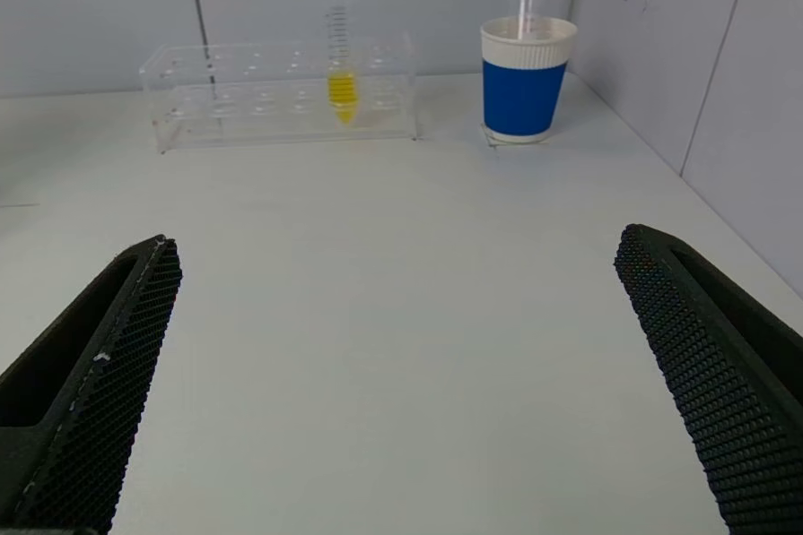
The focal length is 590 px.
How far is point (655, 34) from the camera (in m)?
0.479
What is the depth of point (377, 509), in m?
0.240
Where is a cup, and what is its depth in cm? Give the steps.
Position in the image: (526, 62)
Edges: (528, 34), (528, 142)
Apparent size = 142 - 34 = 108 px
Actual size: about 9.1 cm
Distance from the camera = focal length * actual size / apparent size = 590 * 9.1 / 108 = 49.7 cm
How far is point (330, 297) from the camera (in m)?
0.354
